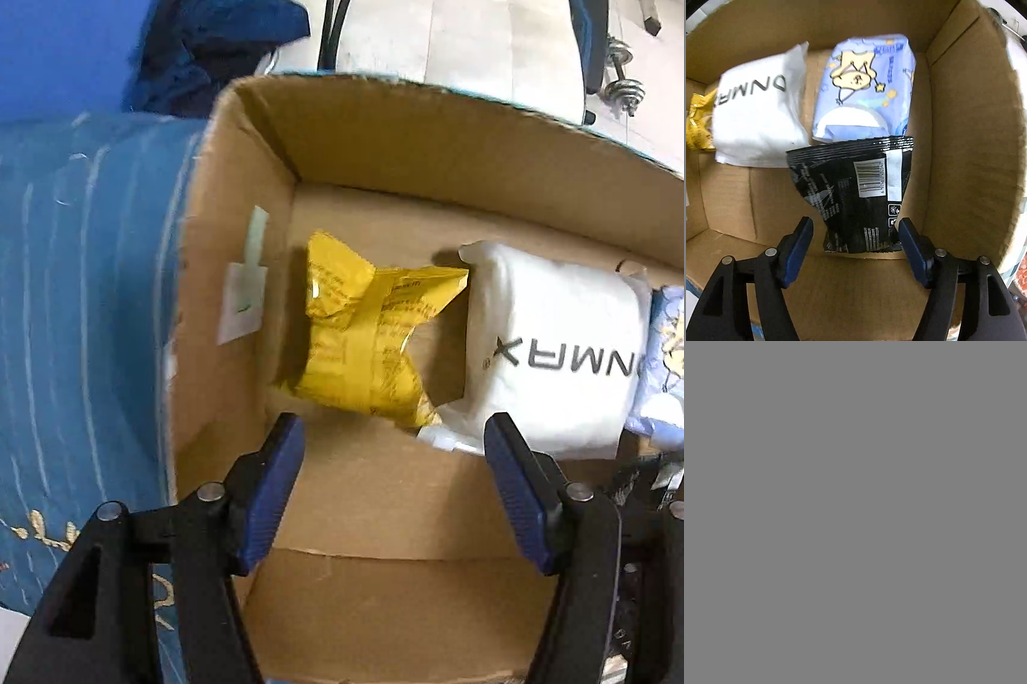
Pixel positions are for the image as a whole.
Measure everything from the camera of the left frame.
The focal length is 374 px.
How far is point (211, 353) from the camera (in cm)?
11.7
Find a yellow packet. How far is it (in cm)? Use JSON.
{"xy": [366, 333], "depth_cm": 14.9}
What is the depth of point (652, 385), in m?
0.169
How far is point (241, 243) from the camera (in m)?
0.128
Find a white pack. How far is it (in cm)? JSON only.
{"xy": [556, 346], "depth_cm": 15.3}
